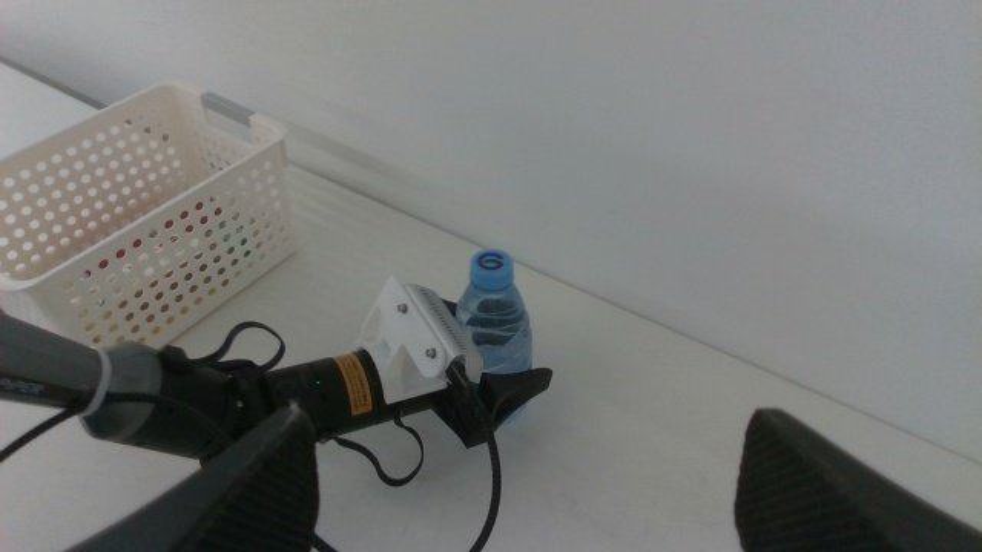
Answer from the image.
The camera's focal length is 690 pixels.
lateral correction for the bottle (millimetres)	6 left
approach-axis distance from the fingertips to the bottle (millimetres)	357
